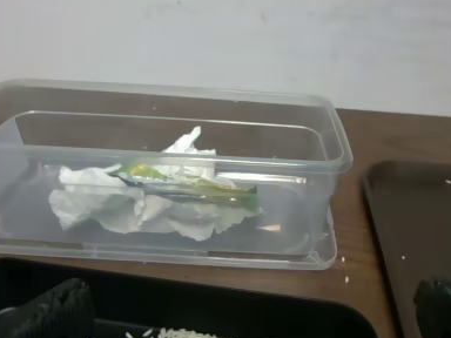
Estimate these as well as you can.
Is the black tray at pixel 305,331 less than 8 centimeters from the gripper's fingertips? No.
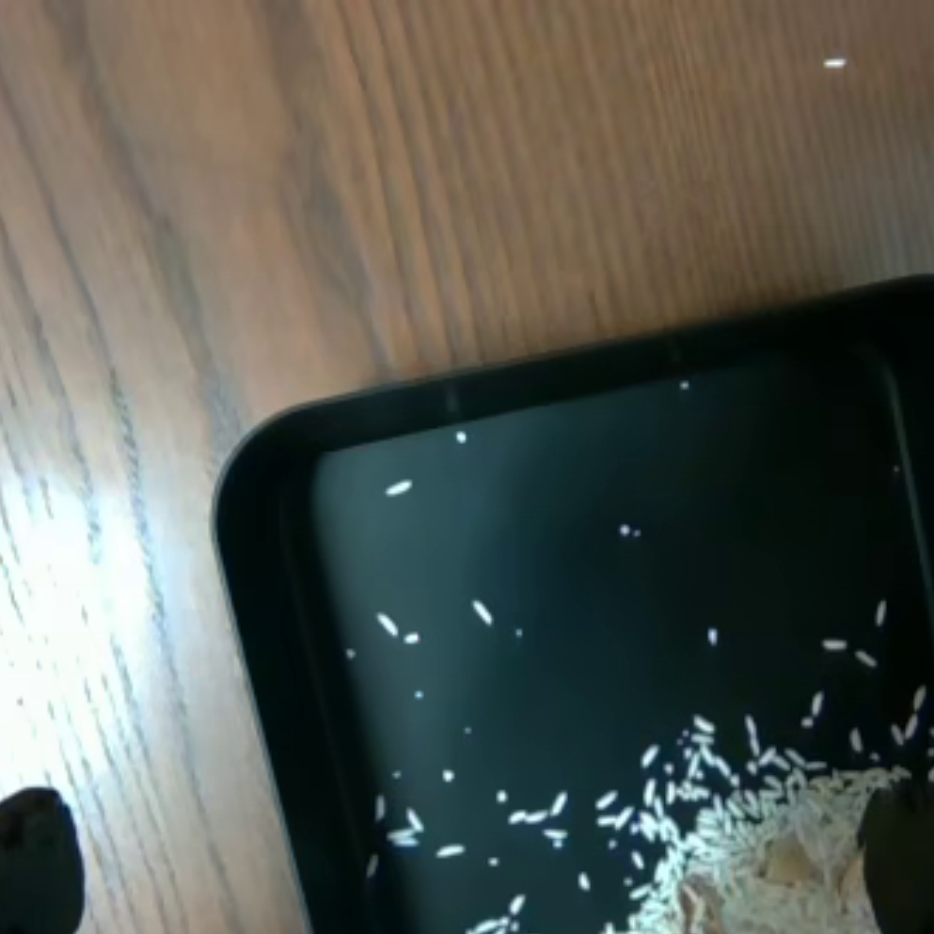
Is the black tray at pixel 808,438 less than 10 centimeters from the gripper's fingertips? No.
